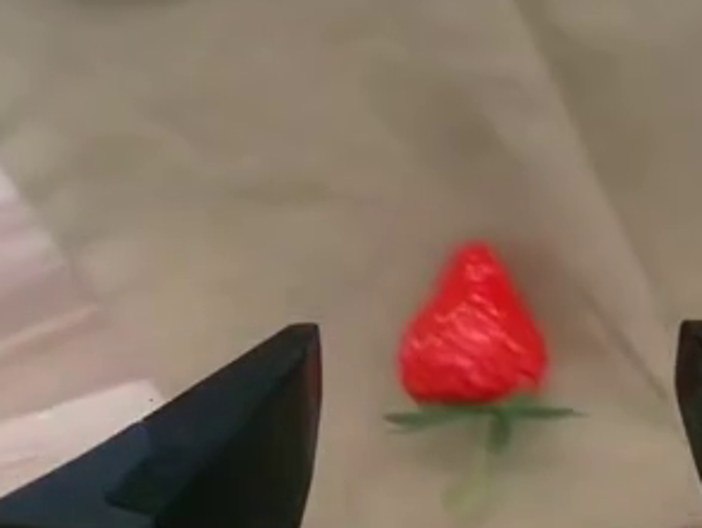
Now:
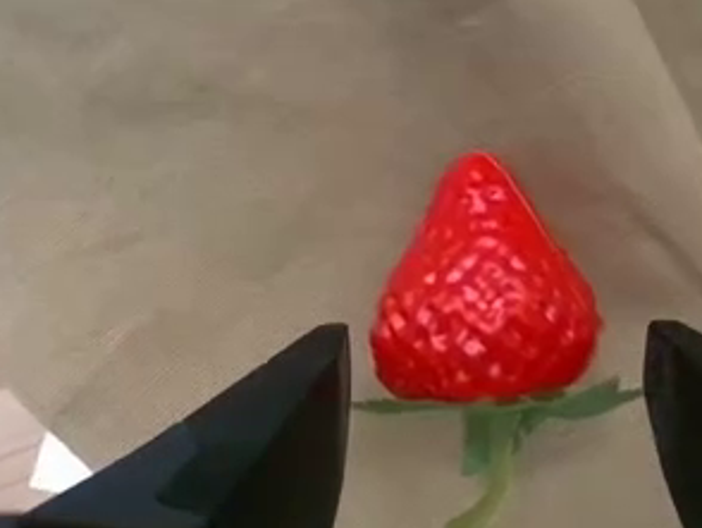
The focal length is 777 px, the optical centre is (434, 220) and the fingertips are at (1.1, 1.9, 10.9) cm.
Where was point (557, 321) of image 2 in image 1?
[521, 348]
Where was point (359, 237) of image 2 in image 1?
[395, 290]
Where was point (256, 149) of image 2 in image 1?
[336, 226]
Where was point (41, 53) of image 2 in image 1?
[196, 156]
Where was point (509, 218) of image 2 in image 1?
[493, 285]
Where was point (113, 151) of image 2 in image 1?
[239, 221]
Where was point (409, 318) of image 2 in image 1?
[421, 345]
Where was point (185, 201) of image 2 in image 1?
[284, 256]
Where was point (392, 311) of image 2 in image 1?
[411, 340]
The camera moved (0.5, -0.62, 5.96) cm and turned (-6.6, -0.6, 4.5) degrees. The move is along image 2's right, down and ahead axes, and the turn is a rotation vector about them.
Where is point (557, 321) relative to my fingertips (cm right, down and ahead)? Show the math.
In image 1: (521, 348)
Lens distortion: small
Corrected for the turn = (521, 348) rotated by (6.6, 0.6, -4.5) degrees = (534, 250)
Parallax in y = 250 - 321 = -71 px
Pixels from centre = 250 - 220 = 30 px
Depth = (focal length · move down - pixels from centre · move ahead) / parallax = (777 · (-0.62) - 30 · 5.96) / (-71) = (-481.74 - 178.8) / (-71) = -660.54 / (-71) = 9.3 cm
Right of the camera = (x - centre x) · depth / focal length = (557 - 434) · 9.3 / 777 = 1.5 cm
Down from the camera = (y - centre y) · depth / focal length = (321 - 220) · 9.3 / 777 = 1.2 cm
Offset = (right, down, depth) - fingertips = (1.5, 1.2, 9.3) - (1.1, 1.9, 10.9) = (0.4, -0.7, -1.6) cm
Between the fingers? maybe
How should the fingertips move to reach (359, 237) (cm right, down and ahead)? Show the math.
In image 1: (395, 290)
Lens distortion: small
Corrected for the turn = (395, 290) rotated by (6.6, 0.6, -4.5) degrees = (405, 203)
Parallax in x = 405 - 359 = 46 px
Pixels from centre = 405 - 434 = -29 px
Depth = (focal length · move right - pixels from centre · move ahead) / parallax = (777 · 0.5 - (-29) · 5.96) / 46 = (388.5 - (-172.84)) / 46 = 561.34 / 46 = 12.2 cm
Right of the camera = (x - centre x) · depth / focal length = (359 - 434) · 12.2 / 777 = -1.2 cm
Down from the camera = (y - centre y) · depth / focal length = (237 - 220) · 12.2 / 777 = 0.3 cm
Offset = (right, down, depth) - fingertips = (-1.2, 0.3, 12.2) - (1.1, 1.9, 10.9) = (-2.3, -1.6, 1.3) cm
Between the fingers? no
